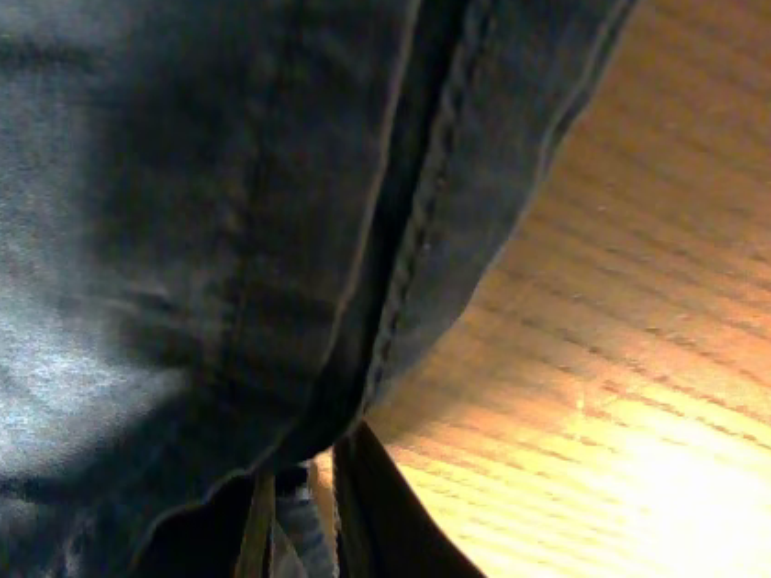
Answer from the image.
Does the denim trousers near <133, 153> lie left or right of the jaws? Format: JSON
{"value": "left"}
